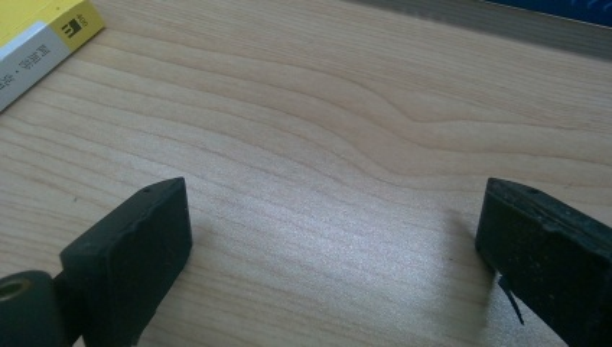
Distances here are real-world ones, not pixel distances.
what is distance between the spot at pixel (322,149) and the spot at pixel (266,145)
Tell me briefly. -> I get 2.0 centimeters.
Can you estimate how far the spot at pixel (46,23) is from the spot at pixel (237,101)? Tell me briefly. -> I get 8.2 centimeters.
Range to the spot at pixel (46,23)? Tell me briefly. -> About 12.4 centimeters.
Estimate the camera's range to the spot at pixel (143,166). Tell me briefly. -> Approximately 11.0 centimeters.
